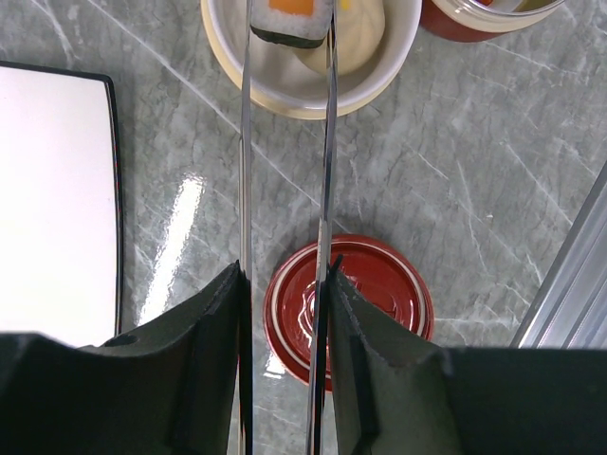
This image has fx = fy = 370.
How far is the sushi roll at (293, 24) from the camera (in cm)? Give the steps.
Physical span ≈ 3.6 cm
Edges: (251, 24), (329, 24)
Apparent span = 329 − 251 = 78 px
Depth = focal length × physical span / apparent span = 370 × 3.6 / 78 = 17.1 cm
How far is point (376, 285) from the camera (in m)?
0.26
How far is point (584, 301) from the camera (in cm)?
31.8
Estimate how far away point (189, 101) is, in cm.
23.9
